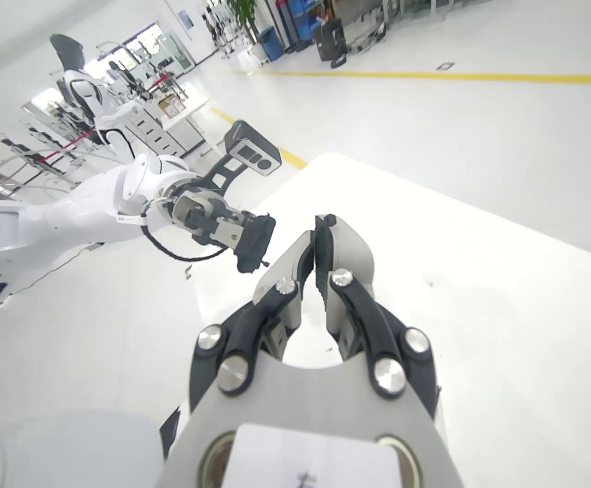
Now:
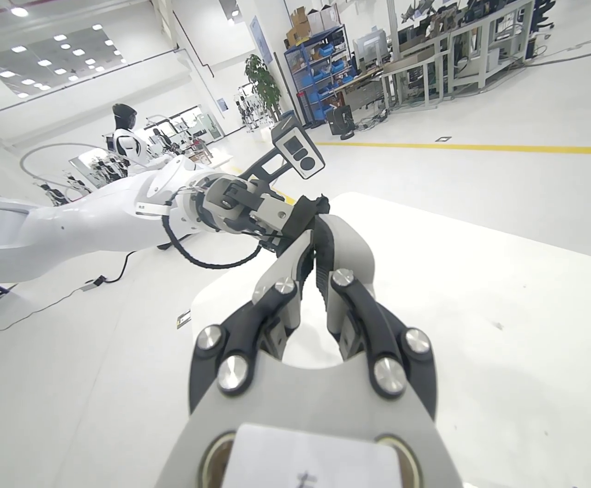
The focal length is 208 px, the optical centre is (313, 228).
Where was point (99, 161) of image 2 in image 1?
[58, 107]
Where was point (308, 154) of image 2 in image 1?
[263, 157]
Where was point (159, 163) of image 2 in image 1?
[128, 112]
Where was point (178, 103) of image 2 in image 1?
[131, 20]
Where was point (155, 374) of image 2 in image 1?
[174, 314]
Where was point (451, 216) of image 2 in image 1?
[438, 163]
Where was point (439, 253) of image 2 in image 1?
[399, 220]
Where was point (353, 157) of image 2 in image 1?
[344, 93]
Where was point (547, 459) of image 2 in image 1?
[436, 371]
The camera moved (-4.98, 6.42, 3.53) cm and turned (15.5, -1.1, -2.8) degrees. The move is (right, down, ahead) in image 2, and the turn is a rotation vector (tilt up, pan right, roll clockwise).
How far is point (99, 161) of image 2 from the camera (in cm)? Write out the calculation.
In image 1: (58, 107)
Lens distortion: small
With the camera's turn undone = (58, 107) rotated by (-15.5, 1.1, 2.8) degrees = (99, 165)
Disparity in y = 165 - 161 = 4 px, too small to triangulate
Depth ≈ 502.7 cm
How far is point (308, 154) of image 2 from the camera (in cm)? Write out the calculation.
In image 1: (263, 157)
Lens distortion: small
With the camera's turn undone = (263, 157) rotated by (-15.5, 1.1, 2.8) degrees = (272, 214)
Disparity in y = 214 - 154 = 60 px
Pixels from centre = 214 - 228 = -14 px
Depth = (focal length · move down - pixels from centre · move ahead) / disparity = (208 · 6.42 - (-14) · 3.53) / 60 = (1335.36 - (-49.42)) / 60 = 1384.78 / 60 = 23.1 cm
